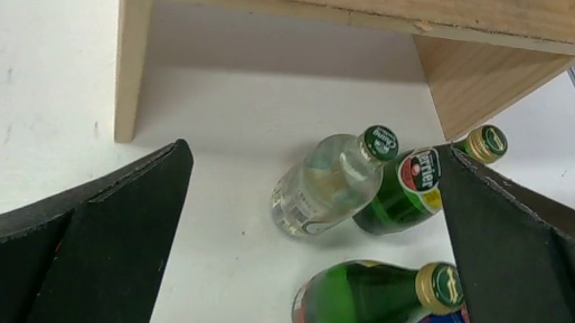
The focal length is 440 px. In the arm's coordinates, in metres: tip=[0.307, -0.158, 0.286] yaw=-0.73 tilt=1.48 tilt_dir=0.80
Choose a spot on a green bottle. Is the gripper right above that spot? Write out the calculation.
Green bottle: pixel (358, 304)
Going straight down, the gripper lands at: (179, 290)
Gap right in the picture ≈ 0.106 m
Gap up in the picture ≈ -0.017 m
Picture right, in the arm's axes = (cos(yaw), sin(yaw)) = (cos(-0.73), sin(-0.73)) = (0.745, -0.667)
Picture up, in the arm's axes = (-sin(yaw), cos(yaw)) = (0.667, 0.745)
Move = gap right × picture right + gap up × picture up = 0.106 × (0.745, -0.667) + (-0.017) × (0.667, 0.745) = (0.068, -0.083) m
New position = tip + move = (0.307, -0.158) + (0.068, -0.083) = (0.375, -0.241) m
Length of the move = √(0.068² + (-0.083)²) = 0.107 m
Lined up (within 0.02 m)? 0.107 ≥ 0.02, so no
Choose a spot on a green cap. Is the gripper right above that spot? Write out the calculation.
Green cap: pixel (380, 140)
Going straight down, the gripper lands at: (179, 290)
Gap right in the picture ≈ 0.092 m
Gap up in the picture ≈ 0.080 m
Picture right, in the arm's axes = (cos(yaw), sin(yaw)) = (cos(-0.73), sin(-0.73)) = (0.745, -0.667)
Picture up, in the arm's axes = (-sin(yaw), cos(yaw)) = (0.667, 0.745)
Move = gap right × picture right + gap up × picture up = 0.092 × (0.745, -0.667) + 0.080 × (0.667, 0.745) = (0.122, -0.002) m
New position = tip + move = (0.307, -0.158) + (0.122, -0.002) = (0.429, -0.160) m
Length of the move = √(0.122² + (-0.002)²) = 0.122 m
Lined up (within 0.02 m)? 0.122 ≥ 0.02, so no
